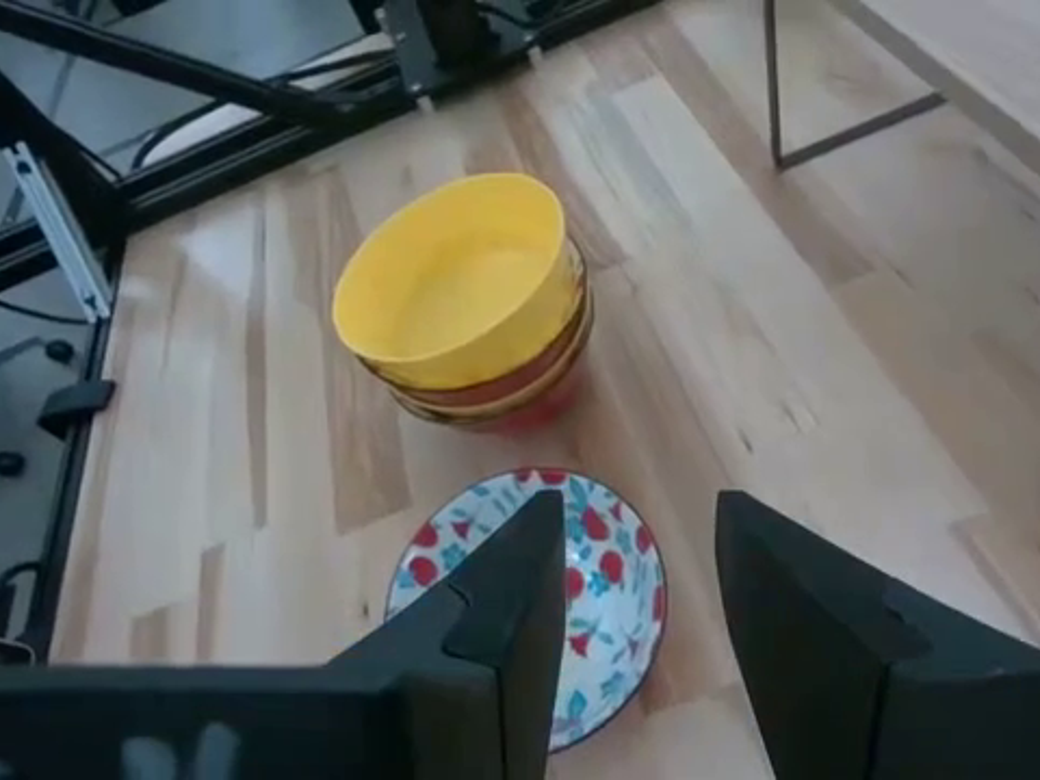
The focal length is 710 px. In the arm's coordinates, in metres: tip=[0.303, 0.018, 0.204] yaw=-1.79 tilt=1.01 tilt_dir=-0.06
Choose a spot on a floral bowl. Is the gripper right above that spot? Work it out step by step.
Floral bowl: pixel (609, 586)
Where the gripper would land: (737, 759)
Gap right in the picture ≈ -0.046 m
Gap up in the picture ≈ 0.069 m
Picture right, in the arm's axes = (cos(yaw), sin(yaw)) = (cos(-1.79), sin(-1.79)) = (-0.217, -0.976)
Picture up, in the arm's axes = (-sin(yaw), cos(yaw)) = (0.976, -0.217)
Move = gap right × picture right + gap up × picture up = -0.046 × (-0.217, -0.976) + 0.069 × (0.976, -0.217) = (0.077, 0.030) m
Goal = tip + move = (0.303, 0.018) + (0.077, 0.030) = (0.380, 0.048) m
Distance to move = √(0.077² + 0.030²) = 0.083 m
Lined up (within 0.02 m)? 0.083 ≥ 0.02, so no
